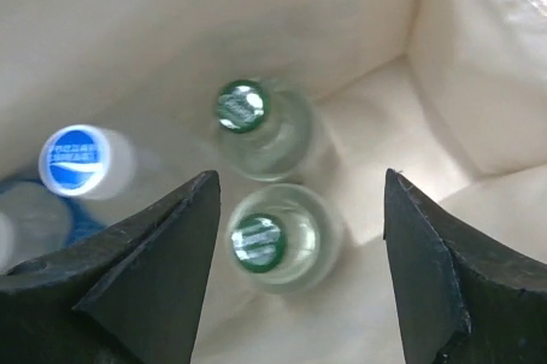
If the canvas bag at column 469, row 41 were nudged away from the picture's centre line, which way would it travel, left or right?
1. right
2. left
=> 1
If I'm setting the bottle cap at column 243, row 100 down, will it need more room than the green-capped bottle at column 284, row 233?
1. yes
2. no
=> 2
